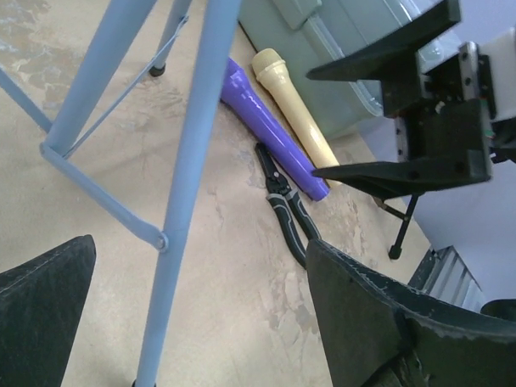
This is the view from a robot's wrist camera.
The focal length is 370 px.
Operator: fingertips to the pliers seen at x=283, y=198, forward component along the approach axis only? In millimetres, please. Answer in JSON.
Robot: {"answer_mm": 221}
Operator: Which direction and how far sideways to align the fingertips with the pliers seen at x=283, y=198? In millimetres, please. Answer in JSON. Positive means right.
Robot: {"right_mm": 92}
